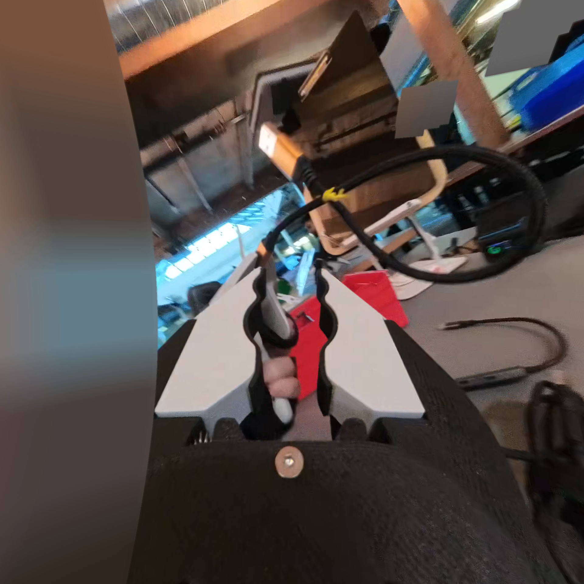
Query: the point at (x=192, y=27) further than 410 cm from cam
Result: no
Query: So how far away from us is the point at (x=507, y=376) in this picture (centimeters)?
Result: 21.3 cm
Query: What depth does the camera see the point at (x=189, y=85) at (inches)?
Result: 82.1 in
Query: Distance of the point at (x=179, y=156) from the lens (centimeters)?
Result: 336.3 cm
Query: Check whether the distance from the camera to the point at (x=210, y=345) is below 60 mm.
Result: no
